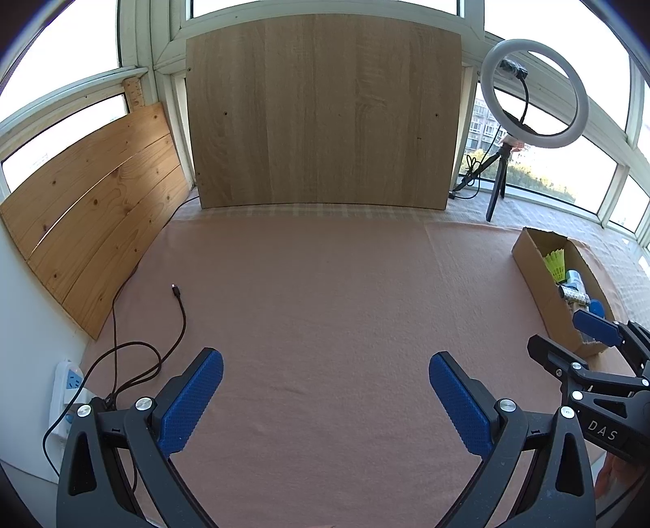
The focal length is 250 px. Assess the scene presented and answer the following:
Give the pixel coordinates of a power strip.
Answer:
(67, 389)

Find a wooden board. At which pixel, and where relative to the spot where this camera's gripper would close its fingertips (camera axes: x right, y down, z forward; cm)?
[320,110], offset (-1.1, -34.4, 26.1)

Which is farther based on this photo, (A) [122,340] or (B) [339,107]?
(B) [339,107]

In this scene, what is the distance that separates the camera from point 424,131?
0.40m

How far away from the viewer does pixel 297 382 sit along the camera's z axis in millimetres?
259

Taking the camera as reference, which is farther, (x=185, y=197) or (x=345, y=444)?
(x=185, y=197)

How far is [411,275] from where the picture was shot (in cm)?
36.6

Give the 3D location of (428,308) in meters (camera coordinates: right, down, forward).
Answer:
(0.141, 0.044, 0.325)

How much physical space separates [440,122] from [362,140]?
167 mm

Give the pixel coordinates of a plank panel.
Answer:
(93, 203)

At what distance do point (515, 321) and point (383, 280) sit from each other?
0.23 metres

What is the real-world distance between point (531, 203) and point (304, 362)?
2.667ft

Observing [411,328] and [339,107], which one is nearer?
[411,328]

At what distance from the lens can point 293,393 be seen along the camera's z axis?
9.87 inches

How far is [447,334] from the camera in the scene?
0.971 ft

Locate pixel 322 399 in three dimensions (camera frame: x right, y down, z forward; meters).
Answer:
(-0.004, 0.132, 0.247)

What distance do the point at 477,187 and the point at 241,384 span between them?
715 mm

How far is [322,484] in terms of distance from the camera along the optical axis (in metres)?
0.18

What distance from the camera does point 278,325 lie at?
0.31 m

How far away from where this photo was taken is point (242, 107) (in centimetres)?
38.3

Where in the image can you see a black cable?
(176,292)
